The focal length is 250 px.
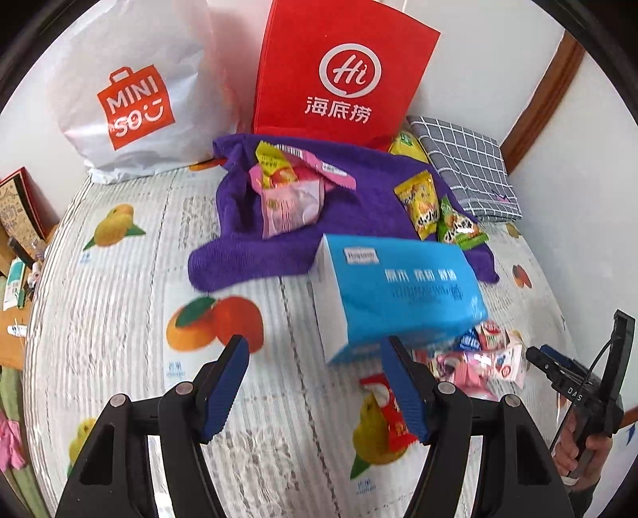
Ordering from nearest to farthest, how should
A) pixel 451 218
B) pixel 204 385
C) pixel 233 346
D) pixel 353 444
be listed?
pixel 204 385, pixel 233 346, pixel 353 444, pixel 451 218

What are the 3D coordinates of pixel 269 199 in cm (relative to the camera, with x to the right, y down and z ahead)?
(-4.0, -6.9, 21.1)

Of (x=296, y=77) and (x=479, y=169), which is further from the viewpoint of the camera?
(x=479, y=169)

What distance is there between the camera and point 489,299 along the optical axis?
0.279 metres

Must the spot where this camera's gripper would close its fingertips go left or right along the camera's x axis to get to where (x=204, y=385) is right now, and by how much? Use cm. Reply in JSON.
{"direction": "left", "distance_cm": 3.8}

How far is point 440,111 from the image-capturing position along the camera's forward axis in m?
0.396

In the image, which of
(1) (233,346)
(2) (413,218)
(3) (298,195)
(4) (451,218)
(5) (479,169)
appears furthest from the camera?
(5) (479,169)

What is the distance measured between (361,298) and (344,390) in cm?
7.9

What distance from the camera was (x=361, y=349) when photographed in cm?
16.8

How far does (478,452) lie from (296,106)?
18.40 inches

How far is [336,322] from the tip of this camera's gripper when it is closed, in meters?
0.041

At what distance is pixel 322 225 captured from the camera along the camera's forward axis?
26.9 cm

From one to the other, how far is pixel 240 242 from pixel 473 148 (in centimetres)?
56.6

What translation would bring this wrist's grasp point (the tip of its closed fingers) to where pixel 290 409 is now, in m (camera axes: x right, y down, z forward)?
(-0.017, 0.065, 0.034)

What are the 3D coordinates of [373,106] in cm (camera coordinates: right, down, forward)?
(8.5, -24.5, 28.3)

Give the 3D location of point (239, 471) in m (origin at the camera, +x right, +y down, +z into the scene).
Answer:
(-0.053, 0.139, 0.127)

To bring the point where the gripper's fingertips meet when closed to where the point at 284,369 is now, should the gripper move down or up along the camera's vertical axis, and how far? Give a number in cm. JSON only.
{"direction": "down", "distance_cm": 3.8}

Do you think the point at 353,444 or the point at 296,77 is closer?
the point at 353,444

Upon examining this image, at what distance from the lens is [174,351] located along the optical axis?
164 millimetres

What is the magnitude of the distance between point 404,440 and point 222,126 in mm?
395

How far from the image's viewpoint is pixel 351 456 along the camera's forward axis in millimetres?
149

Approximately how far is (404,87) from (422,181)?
15.0cm

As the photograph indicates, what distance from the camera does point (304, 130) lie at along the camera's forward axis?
0.310 m

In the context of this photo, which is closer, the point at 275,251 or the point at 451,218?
the point at 275,251

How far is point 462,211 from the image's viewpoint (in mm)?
319

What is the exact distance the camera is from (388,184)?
0.352 meters

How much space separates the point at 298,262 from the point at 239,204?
0.267 ft
